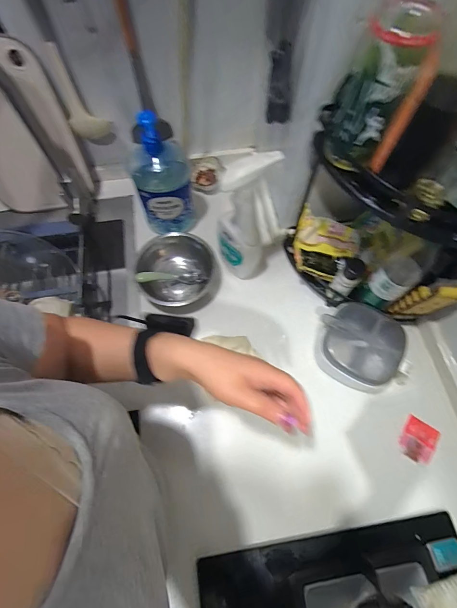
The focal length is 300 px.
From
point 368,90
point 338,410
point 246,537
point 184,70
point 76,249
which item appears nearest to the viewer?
point 368,90

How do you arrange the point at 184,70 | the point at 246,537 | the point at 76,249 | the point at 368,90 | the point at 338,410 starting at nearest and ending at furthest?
the point at 368,90, the point at 246,537, the point at 338,410, the point at 184,70, the point at 76,249

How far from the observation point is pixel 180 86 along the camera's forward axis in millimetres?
701

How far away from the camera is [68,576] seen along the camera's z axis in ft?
0.59

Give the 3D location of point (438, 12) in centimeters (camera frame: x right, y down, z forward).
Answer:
(18.6, -25.9, 26.8)

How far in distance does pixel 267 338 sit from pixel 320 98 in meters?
0.41

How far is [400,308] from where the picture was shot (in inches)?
22.05

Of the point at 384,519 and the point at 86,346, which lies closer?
the point at 86,346

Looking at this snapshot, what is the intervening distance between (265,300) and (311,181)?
246mm

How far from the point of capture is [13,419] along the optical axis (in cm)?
19.5

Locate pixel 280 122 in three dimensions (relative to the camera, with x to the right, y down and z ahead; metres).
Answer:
(0.093, -0.329, 0.547)

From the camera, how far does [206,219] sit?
742 mm

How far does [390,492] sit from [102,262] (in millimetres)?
852

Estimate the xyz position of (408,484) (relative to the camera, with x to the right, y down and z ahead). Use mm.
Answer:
(306, 308, 516)

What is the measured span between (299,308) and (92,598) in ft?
1.76

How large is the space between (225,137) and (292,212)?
0.46 metres

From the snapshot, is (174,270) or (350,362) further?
(174,270)

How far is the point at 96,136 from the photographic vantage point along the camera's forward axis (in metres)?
0.65

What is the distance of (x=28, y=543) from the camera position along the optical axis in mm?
170

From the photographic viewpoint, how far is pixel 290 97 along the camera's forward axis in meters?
0.50

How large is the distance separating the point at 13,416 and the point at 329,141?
1.492 feet

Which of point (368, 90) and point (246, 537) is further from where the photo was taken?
point (246, 537)

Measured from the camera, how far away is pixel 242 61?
2.136 ft
